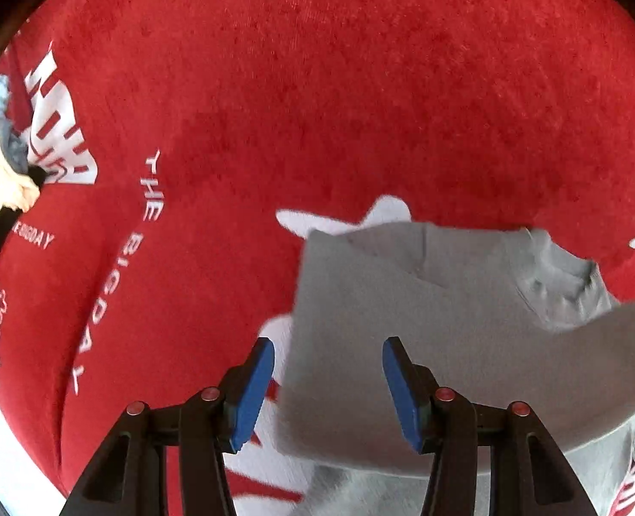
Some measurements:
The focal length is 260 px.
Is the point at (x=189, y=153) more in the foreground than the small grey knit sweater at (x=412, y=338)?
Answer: nope
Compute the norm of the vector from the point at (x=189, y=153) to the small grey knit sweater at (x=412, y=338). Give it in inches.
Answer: 12.2in
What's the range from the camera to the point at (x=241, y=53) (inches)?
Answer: 7.5in
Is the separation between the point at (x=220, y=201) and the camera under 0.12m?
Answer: nope
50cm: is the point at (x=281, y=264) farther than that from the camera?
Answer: nope
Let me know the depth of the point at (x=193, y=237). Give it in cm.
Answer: 25.3cm
